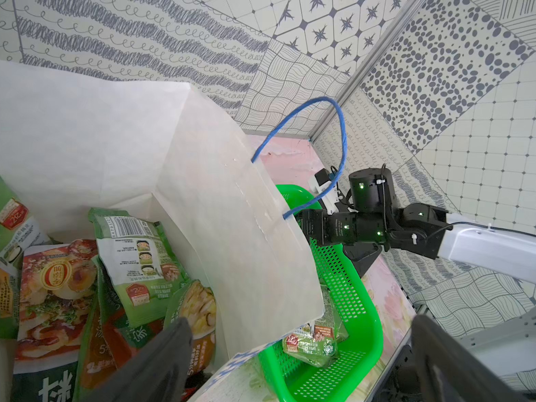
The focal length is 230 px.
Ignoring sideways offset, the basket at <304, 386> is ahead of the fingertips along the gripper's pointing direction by 148 mm.
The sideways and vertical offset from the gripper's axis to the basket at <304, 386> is 5 mm to the right and 349 mm down.
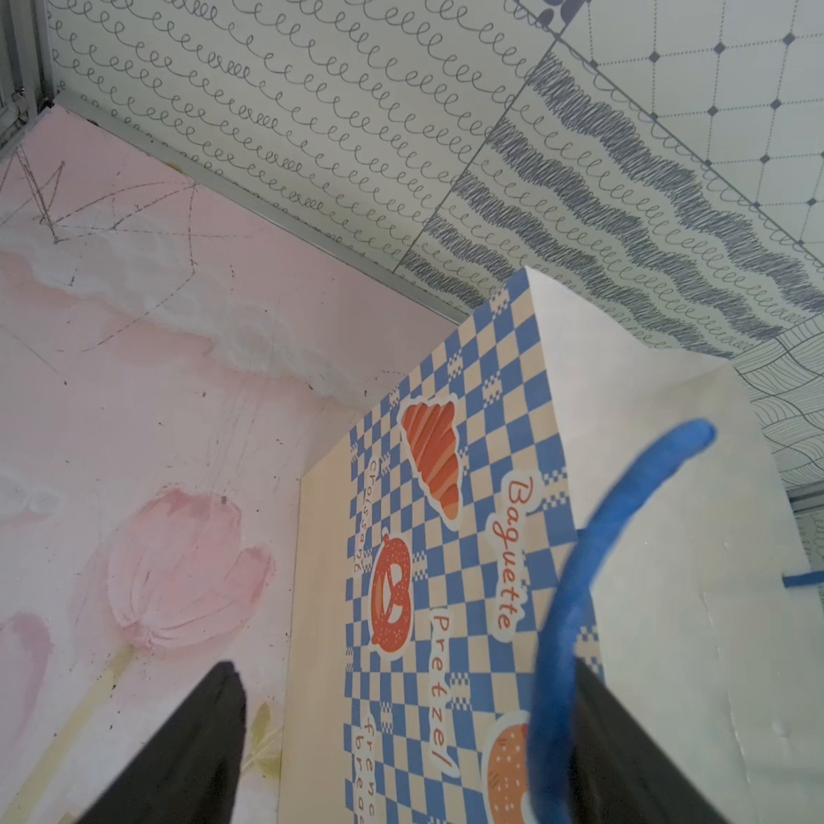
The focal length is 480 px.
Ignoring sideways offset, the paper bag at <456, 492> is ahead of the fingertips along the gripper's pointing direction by 116 mm.
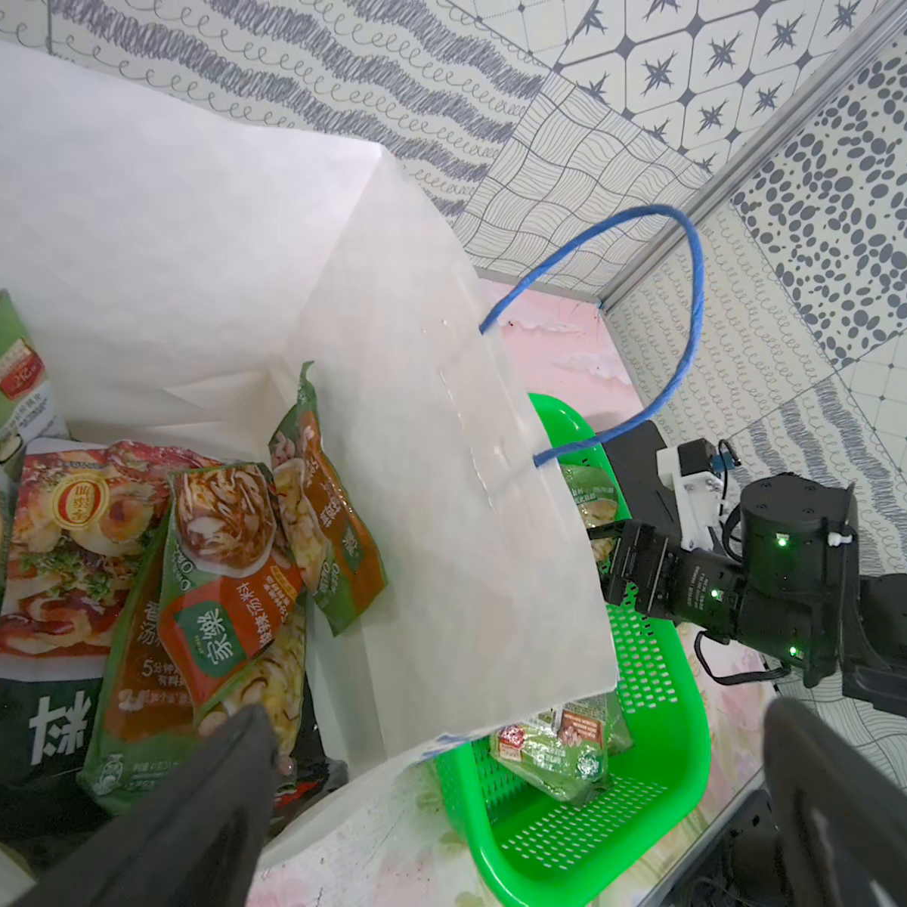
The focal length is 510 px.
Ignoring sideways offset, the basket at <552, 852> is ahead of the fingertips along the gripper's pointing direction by 136 mm.
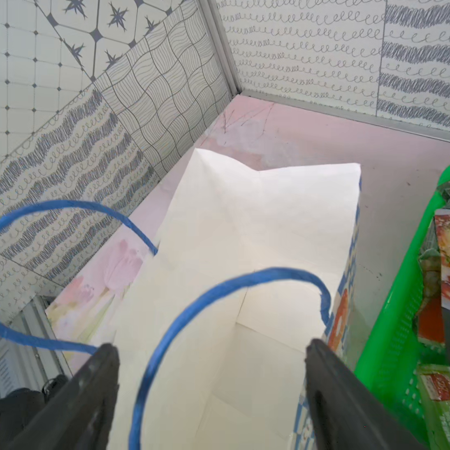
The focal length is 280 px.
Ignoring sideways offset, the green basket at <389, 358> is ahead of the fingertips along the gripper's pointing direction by 130 mm.
